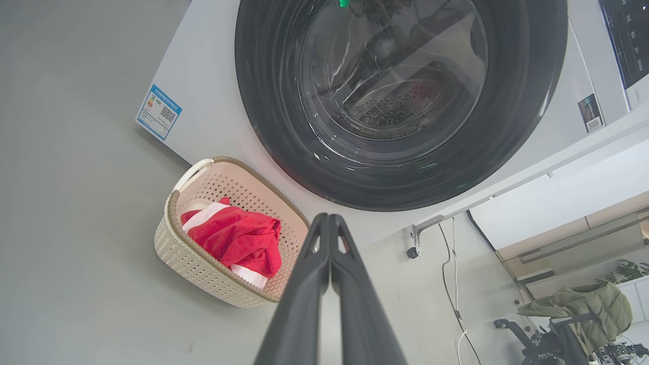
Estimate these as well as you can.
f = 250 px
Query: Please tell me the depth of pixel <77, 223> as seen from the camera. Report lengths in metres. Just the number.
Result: 0.359
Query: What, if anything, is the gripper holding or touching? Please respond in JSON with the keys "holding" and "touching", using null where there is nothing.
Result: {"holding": null, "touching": null}
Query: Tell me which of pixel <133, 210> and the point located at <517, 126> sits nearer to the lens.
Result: point located at <517, 126>
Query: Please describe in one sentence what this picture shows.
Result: The picture, taken at a tilted angle, shows a white front-loading washing machine with a dark round door, a beige perforated basket containing red and white fabric on a grey floor, and a dark gripper in the foreground, with a jacket draped over a chair in the background.
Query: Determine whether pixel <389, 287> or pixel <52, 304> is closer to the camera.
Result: pixel <52, 304>
